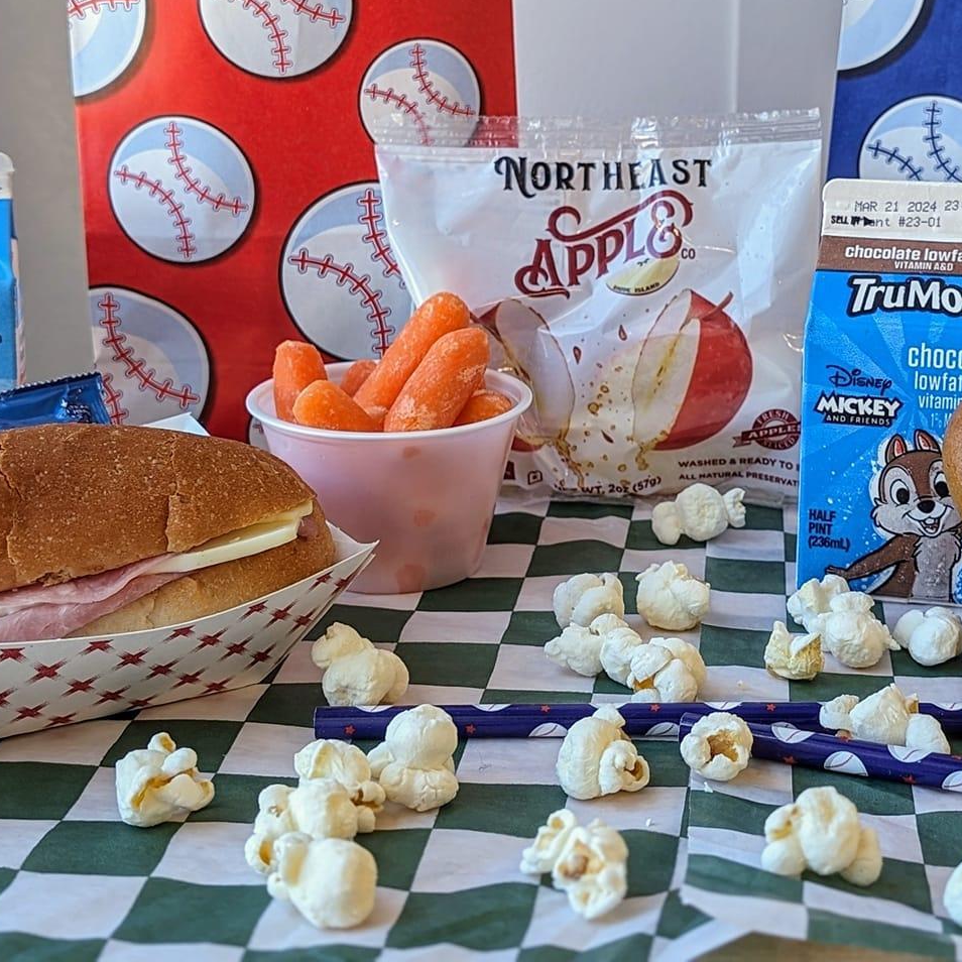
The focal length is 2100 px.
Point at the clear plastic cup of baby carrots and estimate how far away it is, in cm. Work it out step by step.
Location: (400, 446)
Edges: (304, 343), (466, 576)
Apparent size = √((466 - 304)² + (576 - 343)²) = 284 px
Real size ≈ 7.3 cm
Depth = focal length · real size / apparent size = 2100 · 7.3 / 284 = 54.0 cm
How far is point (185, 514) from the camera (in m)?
0.474
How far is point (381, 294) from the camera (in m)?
0.625
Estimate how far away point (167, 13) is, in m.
0.601
